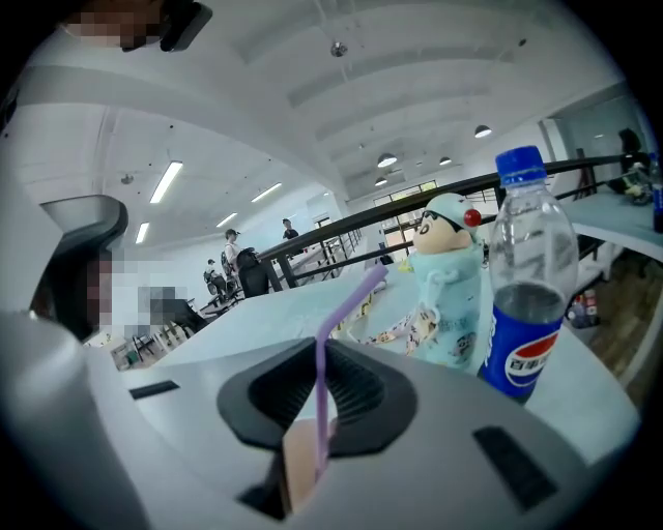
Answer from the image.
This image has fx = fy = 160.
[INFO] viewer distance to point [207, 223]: 5.29 m
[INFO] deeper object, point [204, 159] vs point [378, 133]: Point [378, 133]
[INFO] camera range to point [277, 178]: 5.40 m
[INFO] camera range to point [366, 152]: 5.26 m
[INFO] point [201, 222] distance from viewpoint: 5.05 m
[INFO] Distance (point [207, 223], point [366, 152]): 6.87 m
